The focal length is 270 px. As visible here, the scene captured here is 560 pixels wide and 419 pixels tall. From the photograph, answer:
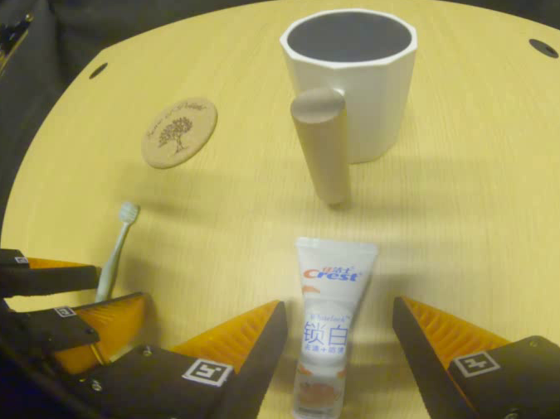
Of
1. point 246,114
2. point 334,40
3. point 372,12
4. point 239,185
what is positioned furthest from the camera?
point 246,114

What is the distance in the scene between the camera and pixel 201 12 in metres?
0.45

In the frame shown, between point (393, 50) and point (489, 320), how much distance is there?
214 millimetres

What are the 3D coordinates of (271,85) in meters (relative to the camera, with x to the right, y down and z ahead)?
(-0.013, -0.134, 0.233)

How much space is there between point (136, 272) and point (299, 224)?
5.88 inches

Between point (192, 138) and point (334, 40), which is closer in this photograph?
point (334, 40)

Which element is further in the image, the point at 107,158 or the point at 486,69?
the point at 107,158

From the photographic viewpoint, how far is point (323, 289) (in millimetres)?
143

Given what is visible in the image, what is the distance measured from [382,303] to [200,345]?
0.11 m

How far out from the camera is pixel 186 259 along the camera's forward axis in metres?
0.19

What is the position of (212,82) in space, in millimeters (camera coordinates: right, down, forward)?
(-82, -154, 258)

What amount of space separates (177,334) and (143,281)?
56mm

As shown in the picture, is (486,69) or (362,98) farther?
(486,69)

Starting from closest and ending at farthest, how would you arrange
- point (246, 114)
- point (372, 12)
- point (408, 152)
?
point (372, 12), point (408, 152), point (246, 114)

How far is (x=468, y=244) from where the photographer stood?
14.1 cm

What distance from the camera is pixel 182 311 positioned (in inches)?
7.01

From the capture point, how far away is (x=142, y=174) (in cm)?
23.3

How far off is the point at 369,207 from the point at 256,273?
0.297 ft

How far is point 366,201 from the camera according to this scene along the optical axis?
171 millimetres

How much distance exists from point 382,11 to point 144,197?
0.40 m

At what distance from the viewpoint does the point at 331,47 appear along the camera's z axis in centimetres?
15.1

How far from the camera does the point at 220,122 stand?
23.1 cm

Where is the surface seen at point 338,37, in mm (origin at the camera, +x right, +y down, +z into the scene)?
(34, -133, 143)
